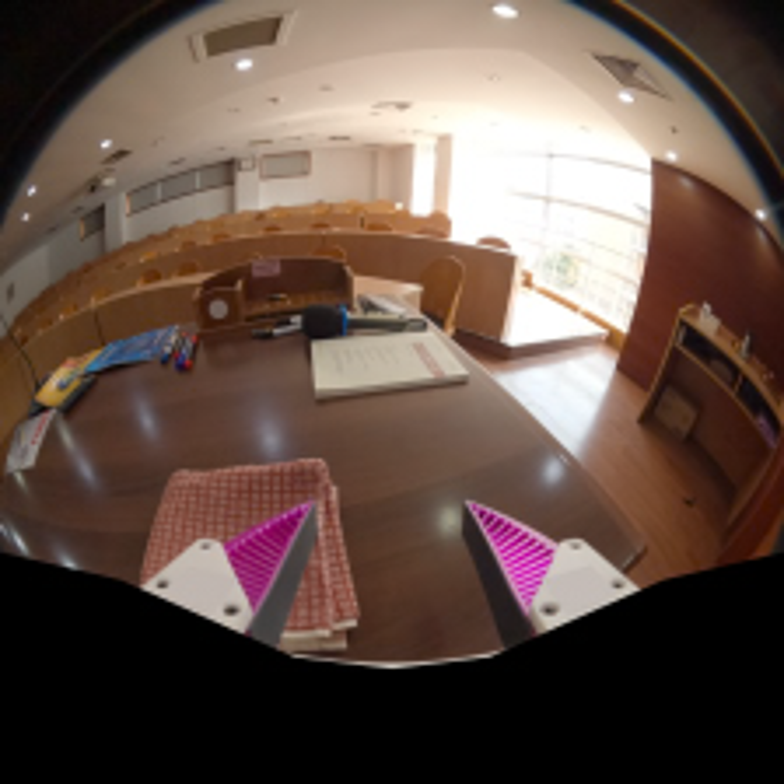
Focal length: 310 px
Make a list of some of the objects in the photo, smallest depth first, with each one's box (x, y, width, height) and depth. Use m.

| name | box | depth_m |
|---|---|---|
| red checkered cloth | [140, 458, 220, 193] | 0.247 |
| white paper booklet | [312, 332, 157, 67] | 0.517 |
| black microphone | [301, 304, 126, 36] | 0.595 |
| wooden desk organizer | [192, 259, 162, 73] | 0.710 |
| wooden chair | [420, 256, 46, 80] | 2.065 |
| wooden chair | [172, 259, 28, 17] | 2.424 |

